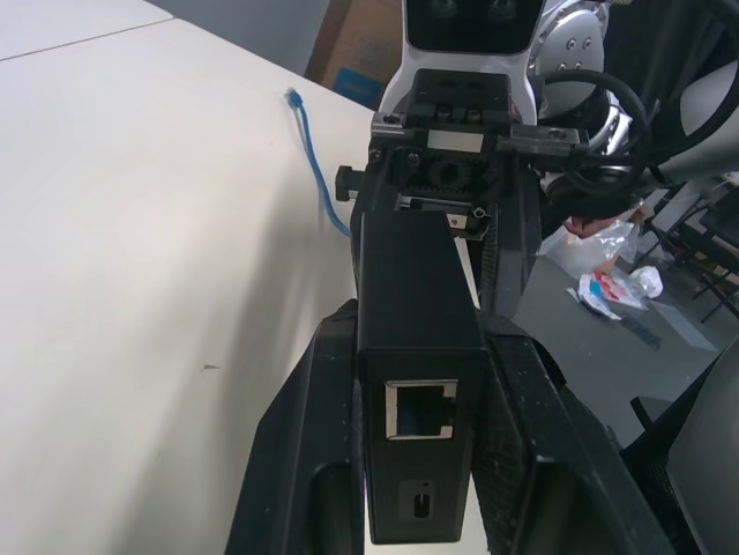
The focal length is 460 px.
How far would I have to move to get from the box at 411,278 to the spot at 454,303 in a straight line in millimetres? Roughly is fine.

10 mm

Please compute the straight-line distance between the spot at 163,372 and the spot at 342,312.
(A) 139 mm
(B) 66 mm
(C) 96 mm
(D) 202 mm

A

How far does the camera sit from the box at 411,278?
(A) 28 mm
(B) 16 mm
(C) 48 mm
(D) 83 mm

D

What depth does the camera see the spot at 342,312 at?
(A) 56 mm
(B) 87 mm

B

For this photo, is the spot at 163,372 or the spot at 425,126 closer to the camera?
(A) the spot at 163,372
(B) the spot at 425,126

B

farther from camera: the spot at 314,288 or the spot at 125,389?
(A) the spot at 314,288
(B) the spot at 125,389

A

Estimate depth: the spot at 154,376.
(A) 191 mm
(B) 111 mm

A

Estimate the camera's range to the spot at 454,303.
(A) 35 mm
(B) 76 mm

B

